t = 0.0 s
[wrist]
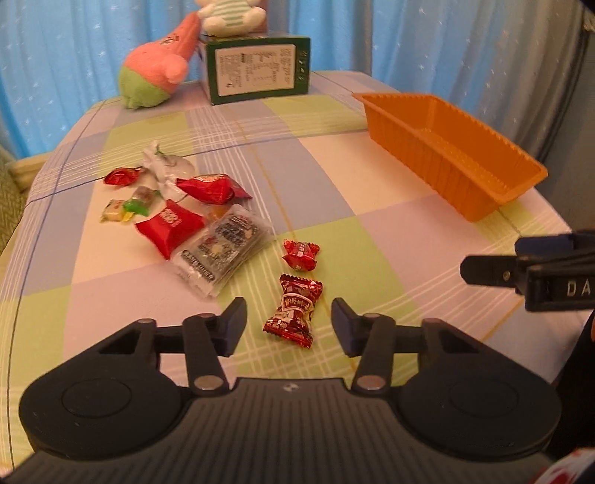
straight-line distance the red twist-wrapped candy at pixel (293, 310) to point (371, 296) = 71 millimeters
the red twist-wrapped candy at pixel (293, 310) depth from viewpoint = 186 millimeters
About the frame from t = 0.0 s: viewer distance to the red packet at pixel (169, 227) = 222 millimeters
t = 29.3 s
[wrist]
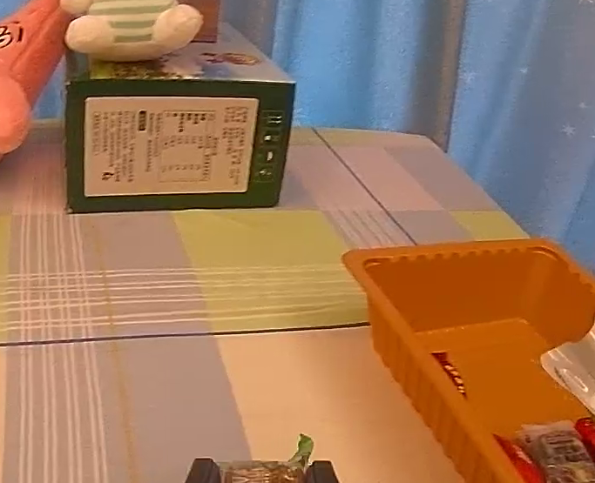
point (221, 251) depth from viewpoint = 552 millimeters
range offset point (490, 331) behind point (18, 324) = 92 millimeters
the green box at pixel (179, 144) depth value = 570 millimeters
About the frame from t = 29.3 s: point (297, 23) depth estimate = 893 millimeters
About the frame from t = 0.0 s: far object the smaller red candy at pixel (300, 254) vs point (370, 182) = point (370, 182)
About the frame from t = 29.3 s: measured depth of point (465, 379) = 464 millimeters
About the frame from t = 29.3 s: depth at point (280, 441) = 386 millimeters
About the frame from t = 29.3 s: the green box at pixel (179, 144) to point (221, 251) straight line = 105 millimeters
